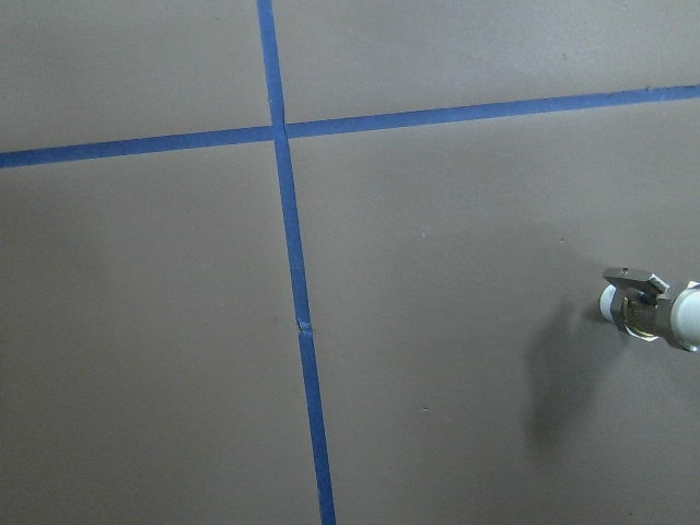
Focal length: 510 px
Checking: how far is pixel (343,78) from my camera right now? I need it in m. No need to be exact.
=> 0.35 m
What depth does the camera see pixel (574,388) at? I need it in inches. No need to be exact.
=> 15 in
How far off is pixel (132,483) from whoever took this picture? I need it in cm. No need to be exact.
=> 34 cm
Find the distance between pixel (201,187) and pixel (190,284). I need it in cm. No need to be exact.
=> 7 cm
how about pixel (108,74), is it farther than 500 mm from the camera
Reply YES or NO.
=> NO
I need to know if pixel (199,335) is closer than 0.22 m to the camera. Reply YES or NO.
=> NO
